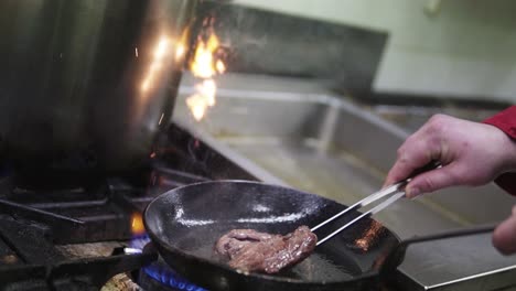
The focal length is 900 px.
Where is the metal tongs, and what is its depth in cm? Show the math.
Location: (375, 197)
Edge pixels: (316, 244), (439, 163)
Size in the image = √((439 − 316)² + (244 − 163)²) = 147 px
Actual size ≈ 19.7 cm
Distance = focal length × actual size / size in the image = 900 × 19.7 / 147 = 120.6 cm
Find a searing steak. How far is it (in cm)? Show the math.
Location: (265, 249)
Edge pixels: (216, 251), (314, 246)
Size in the image = √((314 − 216)² + (251 − 246)²) = 98 px
Actual size ≈ 12.2 cm
Distance = focal length × actual size / size in the image = 900 × 12.2 / 98 = 112.0 cm
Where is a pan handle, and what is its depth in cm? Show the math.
Location: (448, 234)
Edge pixels: (382, 265), (497, 224)
Size in the image = √((497 − 382)² + (265 − 224)²) = 122 px
Actual size ≈ 14.9 cm
Distance = focal length × actual size / size in the image = 900 × 14.9 / 122 = 109.9 cm
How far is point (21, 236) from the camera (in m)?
1.10
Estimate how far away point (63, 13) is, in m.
1.17
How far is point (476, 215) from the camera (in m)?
1.72
